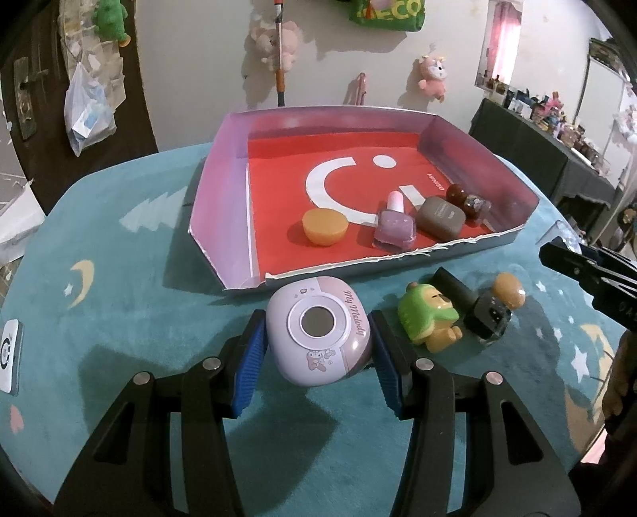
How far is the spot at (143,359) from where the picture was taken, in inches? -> Around 5.2 in.
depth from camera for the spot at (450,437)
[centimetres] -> Around 4.1 cm.
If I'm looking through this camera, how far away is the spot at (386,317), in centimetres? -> Around 16.6 cm.
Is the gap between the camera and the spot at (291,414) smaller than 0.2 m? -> Yes.
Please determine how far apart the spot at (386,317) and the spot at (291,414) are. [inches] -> Around 3.7 in.
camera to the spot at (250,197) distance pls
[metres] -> Around 0.247 m.
